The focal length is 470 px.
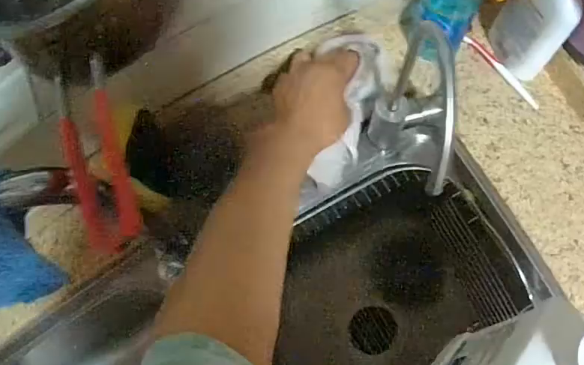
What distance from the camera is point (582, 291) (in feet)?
1.448

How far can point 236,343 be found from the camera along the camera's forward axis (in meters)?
0.289

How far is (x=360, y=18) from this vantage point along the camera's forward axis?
519 millimetres

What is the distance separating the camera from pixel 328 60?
46.6 cm

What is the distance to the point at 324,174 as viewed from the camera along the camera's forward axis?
0.524m

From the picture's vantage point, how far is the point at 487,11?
1.834ft

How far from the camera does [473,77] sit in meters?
0.527
